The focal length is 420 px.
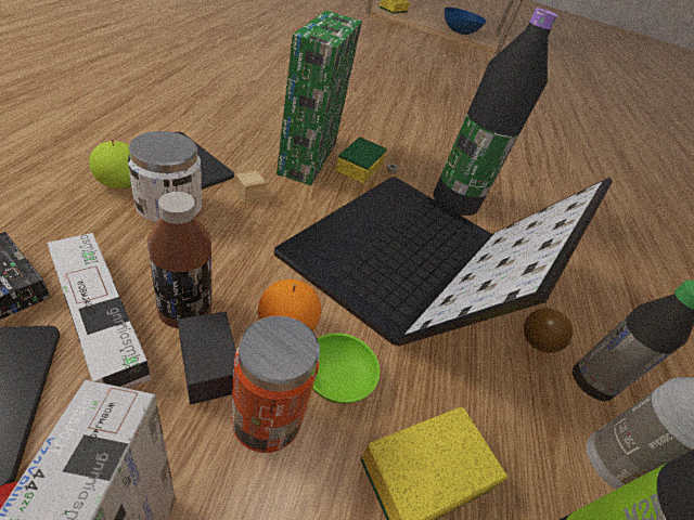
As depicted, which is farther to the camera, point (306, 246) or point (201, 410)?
point (306, 246)

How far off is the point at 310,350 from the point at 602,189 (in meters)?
0.429

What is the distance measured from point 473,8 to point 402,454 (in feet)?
7.812

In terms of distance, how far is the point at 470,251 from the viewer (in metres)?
0.643

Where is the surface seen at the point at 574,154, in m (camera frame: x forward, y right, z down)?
(1.041, 0.565, -0.263)

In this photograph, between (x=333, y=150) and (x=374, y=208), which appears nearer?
(x=374, y=208)

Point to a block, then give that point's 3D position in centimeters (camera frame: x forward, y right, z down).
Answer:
(251,186), at (61.0, -14.0, -10.7)

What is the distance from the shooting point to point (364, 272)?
0.559 metres

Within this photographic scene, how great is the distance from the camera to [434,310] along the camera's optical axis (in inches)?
19.68

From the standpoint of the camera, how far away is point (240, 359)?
1.006 feet

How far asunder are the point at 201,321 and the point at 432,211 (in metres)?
0.426

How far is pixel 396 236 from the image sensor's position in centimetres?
63.0

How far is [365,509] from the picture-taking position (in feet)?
1.197

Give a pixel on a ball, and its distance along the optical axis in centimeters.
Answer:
(548, 329), 50.7 centimeters

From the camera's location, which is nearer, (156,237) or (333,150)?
(156,237)

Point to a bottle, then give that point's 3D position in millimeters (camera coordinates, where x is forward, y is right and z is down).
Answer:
(180,260), at (384, -153, 0)

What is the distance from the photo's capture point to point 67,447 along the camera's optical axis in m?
0.195

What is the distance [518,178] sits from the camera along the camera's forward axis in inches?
34.75

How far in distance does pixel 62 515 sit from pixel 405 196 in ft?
2.034

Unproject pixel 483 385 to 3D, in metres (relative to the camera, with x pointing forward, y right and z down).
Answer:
(0.485, 0.158, 0.145)
